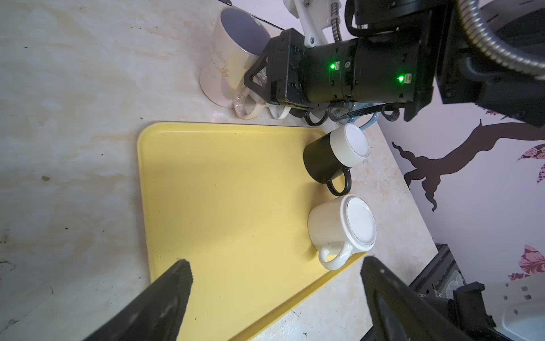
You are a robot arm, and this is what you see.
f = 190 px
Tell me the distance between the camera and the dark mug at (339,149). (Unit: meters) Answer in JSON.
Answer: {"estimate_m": 0.34}
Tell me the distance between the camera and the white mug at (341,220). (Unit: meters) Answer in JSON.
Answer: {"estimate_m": 0.28}
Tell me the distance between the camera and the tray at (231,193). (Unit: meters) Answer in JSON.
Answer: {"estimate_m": 0.29}
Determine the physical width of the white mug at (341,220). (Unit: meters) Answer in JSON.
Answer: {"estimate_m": 0.11}
